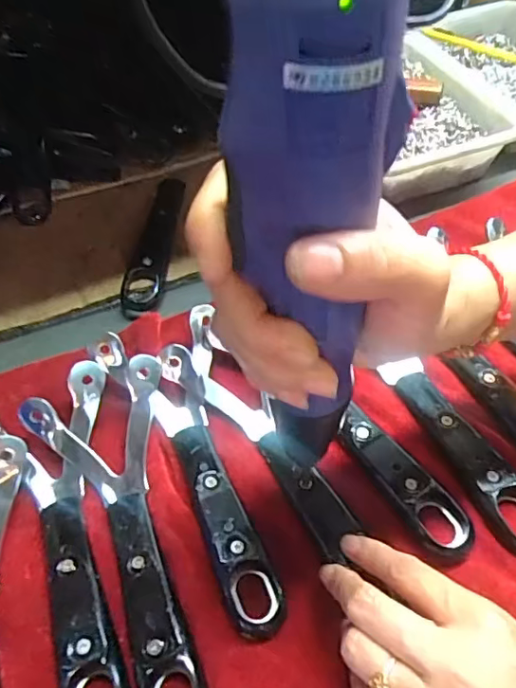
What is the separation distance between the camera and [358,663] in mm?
227

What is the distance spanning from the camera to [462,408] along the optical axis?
35.0 cm

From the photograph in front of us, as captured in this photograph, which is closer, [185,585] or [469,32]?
[185,585]

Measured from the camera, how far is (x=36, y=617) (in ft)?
0.949

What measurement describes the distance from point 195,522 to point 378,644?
12.1cm

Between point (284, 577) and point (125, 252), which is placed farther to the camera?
point (125, 252)

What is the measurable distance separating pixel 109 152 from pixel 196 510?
37.4 centimetres

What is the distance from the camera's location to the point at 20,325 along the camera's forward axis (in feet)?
1.354

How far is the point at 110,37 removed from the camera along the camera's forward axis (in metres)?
0.452

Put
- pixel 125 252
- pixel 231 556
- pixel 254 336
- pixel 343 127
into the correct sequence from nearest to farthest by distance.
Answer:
pixel 343 127
pixel 254 336
pixel 231 556
pixel 125 252

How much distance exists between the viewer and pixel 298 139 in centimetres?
14.3

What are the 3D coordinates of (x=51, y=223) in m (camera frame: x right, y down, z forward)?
(-0.179, -0.105, 0.476)

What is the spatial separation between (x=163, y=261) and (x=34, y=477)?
0.189m

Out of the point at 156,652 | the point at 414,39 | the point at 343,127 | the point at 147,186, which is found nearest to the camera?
the point at 343,127

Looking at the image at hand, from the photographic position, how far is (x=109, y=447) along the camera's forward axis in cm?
34.4

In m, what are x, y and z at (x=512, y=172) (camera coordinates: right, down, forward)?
(0.233, -0.157, 0.501)

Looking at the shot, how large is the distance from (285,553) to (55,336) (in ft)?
0.762

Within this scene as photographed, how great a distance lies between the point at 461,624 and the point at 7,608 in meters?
0.228

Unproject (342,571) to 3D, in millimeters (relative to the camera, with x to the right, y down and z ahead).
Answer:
(43, 115, 276)

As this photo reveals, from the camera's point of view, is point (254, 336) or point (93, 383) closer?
point (254, 336)

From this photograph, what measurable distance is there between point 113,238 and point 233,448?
222mm

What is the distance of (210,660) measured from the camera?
10.59 inches

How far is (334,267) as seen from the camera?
0.156 m
